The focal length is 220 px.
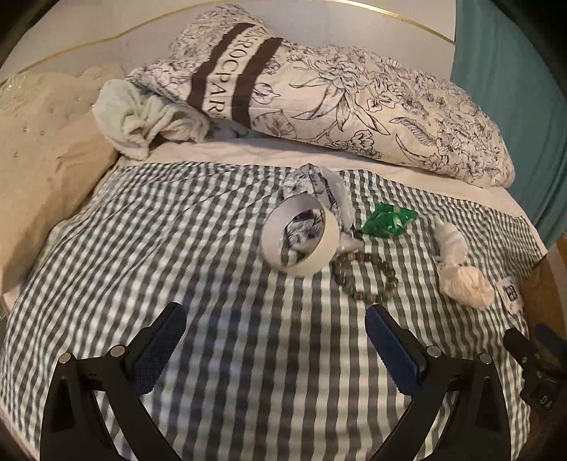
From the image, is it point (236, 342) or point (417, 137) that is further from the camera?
point (417, 137)

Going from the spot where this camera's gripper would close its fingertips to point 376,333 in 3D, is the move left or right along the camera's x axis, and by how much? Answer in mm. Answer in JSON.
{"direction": "right", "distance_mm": 50}

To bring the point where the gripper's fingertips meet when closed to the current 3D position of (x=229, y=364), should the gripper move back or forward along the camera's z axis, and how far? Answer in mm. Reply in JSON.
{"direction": "forward", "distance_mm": 34}

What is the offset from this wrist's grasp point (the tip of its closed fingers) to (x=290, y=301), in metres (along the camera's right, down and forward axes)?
(0.015, 0.022, 0.077)

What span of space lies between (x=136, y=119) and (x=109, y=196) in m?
0.217

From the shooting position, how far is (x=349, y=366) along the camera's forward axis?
0.163 m

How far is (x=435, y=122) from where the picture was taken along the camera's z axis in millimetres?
348

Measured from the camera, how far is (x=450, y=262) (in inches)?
8.76

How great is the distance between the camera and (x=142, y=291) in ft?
0.670

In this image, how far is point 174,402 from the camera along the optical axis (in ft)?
0.441

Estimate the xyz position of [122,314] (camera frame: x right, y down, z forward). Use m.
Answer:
(-0.164, 0.076, 0.184)

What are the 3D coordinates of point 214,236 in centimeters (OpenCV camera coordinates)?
(-7.6, -0.8, 26.4)

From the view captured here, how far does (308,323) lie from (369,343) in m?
0.064

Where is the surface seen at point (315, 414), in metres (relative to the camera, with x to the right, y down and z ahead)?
(0.033, 0.139, 0.135)

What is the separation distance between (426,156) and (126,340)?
1.908ft

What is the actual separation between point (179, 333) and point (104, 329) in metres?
0.164

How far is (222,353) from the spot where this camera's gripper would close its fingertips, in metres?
0.087

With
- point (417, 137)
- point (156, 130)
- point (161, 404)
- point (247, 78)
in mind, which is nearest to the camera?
point (161, 404)

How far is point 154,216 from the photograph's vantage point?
28.5cm

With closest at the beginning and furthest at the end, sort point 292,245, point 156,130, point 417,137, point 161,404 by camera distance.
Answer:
point 161,404, point 292,245, point 417,137, point 156,130

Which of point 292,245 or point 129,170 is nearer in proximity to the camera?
point 292,245

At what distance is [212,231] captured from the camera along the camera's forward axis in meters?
0.269

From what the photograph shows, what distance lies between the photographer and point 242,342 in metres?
0.177

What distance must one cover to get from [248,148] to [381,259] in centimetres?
36.1

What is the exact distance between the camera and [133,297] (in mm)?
198

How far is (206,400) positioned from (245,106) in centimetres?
42.6

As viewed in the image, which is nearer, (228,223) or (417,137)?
(228,223)
